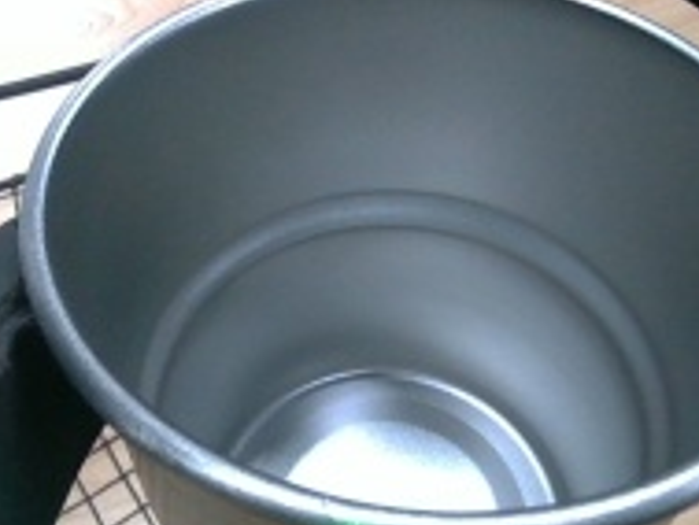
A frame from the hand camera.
Query: Quick one: depth of the empty round steel cup at <427, 275>?
Result: approx. 12.9 centimetres
Query: Range to the metal cup at <434, 330>?
Result: approx. 13.3 centimetres
Query: Could you estimate how far point <312, 423> is from the camera?
Result: approx. 13.2 centimetres
